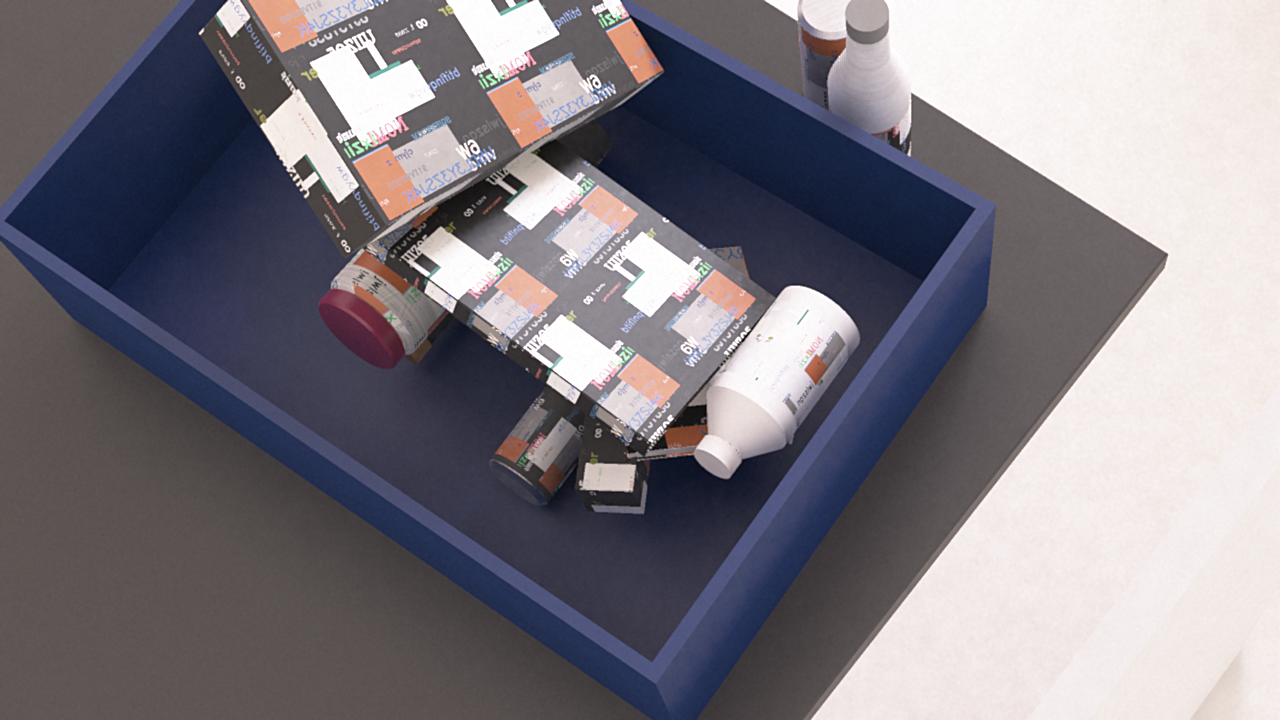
> The point at (545, 475) to the book near (581, 288), how far? Answer in centimetres. Return JSON.
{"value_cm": 17}
> The point at (824, 225) to the bottle near (775, 378), how far? Answer in centimetres. Return JSON.
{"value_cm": 25}
> The point at (774, 399) to the point at (1135, 129), how far? Answer in centimetres. Return JSON.
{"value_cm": 120}
> The point at (985, 327) to the point at (898, 46), how far? Answer in centimetres. Return JSON.
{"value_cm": 103}
> Say the depth of the point at (430, 463). Answer in centimetres. Return JSON.
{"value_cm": 155}
> How far off is the book near (581, 288) from whoever took this picture? Answer in centimetres. Return JSON.
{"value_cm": 138}
> closest to cam between the point at (824, 225) and the point at (1135, 129)? Return JSON.
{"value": "point at (824, 225)"}
> Compared with the point at (985, 327), is the point at (898, 46) closer to the camera? Return JSON.
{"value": false}
